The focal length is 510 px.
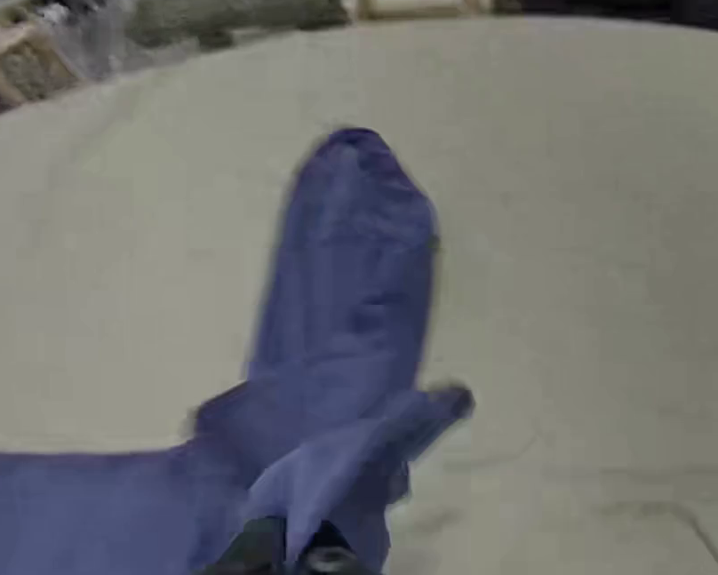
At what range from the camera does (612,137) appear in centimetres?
45.9

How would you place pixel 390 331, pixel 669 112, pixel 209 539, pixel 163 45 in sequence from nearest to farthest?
pixel 209 539 → pixel 390 331 → pixel 669 112 → pixel 163 45

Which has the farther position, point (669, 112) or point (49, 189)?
point (49, 189)

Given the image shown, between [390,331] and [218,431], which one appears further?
[390,331]

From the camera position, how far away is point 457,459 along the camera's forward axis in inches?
10.19

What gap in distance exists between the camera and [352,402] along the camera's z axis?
278 mm

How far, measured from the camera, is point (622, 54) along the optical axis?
608 mm

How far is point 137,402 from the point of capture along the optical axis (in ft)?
1.02

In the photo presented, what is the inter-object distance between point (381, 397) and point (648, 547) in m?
0.17

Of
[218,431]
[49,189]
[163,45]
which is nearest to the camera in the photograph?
[218,431]

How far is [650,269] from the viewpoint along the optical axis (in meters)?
0.33

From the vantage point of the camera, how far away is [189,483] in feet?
0.87

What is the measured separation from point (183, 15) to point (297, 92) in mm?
1326

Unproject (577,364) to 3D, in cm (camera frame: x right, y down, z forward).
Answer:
(13.3, 4.6, 28.8)

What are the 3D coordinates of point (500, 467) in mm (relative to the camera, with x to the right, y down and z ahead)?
(77, 94, 251)

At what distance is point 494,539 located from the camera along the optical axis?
8.85 inches

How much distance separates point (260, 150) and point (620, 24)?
0.65m

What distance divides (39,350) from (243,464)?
0.23 meters

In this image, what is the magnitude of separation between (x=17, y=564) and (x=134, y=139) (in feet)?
1.78

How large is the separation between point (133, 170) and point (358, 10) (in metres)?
0.73

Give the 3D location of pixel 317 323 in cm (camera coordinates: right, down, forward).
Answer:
(-2.7, 2.3, 32.6)

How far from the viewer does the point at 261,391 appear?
0.29m

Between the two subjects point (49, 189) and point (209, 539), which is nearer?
point (209, 539)
